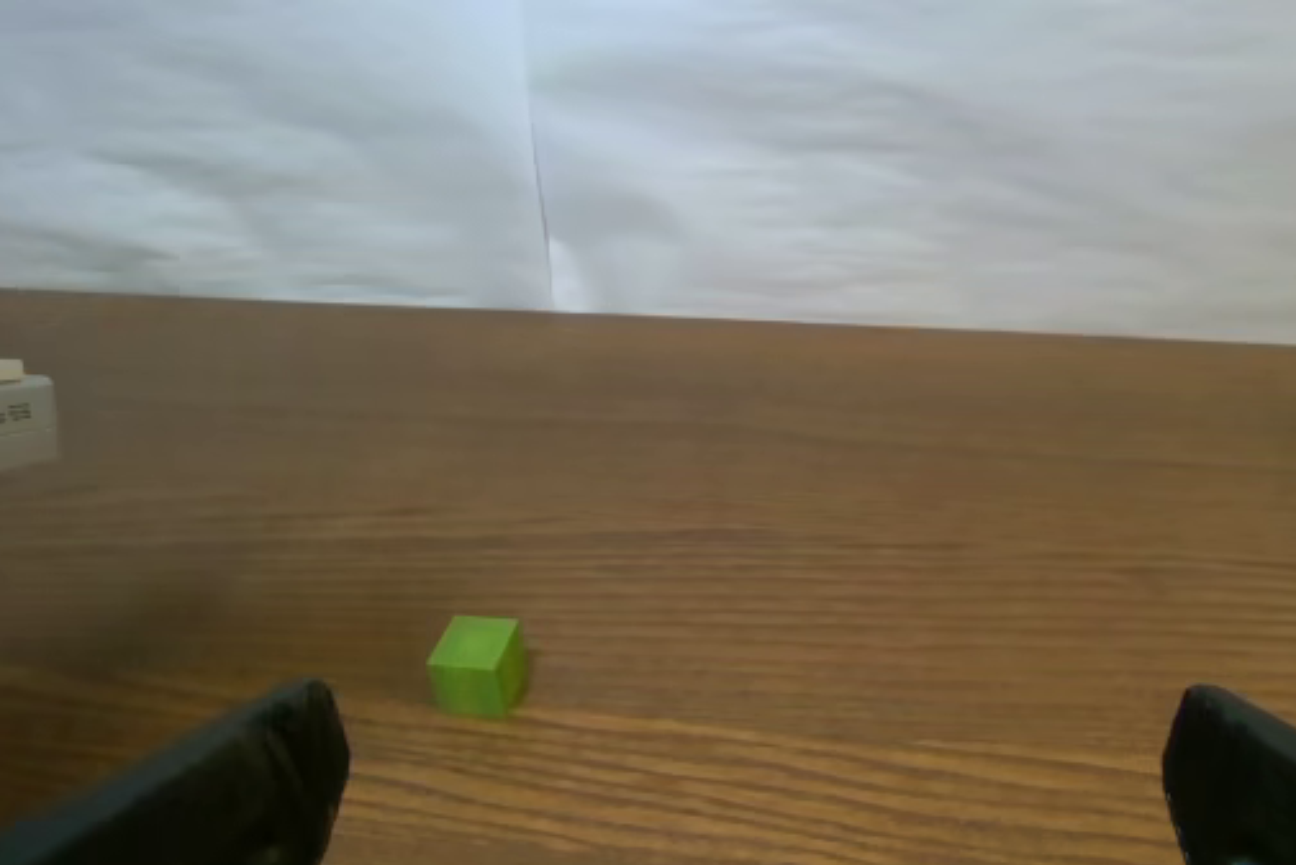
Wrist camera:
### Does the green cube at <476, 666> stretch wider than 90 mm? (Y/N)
N

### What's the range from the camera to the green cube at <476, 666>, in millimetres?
Its depth is about 305 mm.

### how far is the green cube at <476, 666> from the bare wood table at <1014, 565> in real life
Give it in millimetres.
The distance is about 243 mm.

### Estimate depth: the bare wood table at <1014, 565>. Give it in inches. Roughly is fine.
Depth: 16 in.

